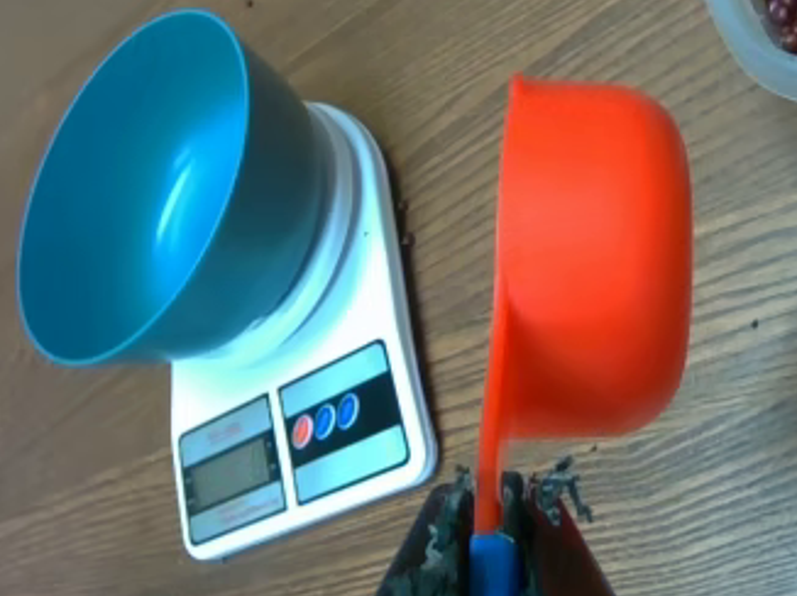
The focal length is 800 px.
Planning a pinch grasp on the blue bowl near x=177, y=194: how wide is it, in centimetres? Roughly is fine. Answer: 16 cm
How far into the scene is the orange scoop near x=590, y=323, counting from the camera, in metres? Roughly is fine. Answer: 0.09 m
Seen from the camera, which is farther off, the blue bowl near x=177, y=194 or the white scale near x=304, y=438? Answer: the blue bowl
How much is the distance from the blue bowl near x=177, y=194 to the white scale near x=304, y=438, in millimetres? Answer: 162 mm
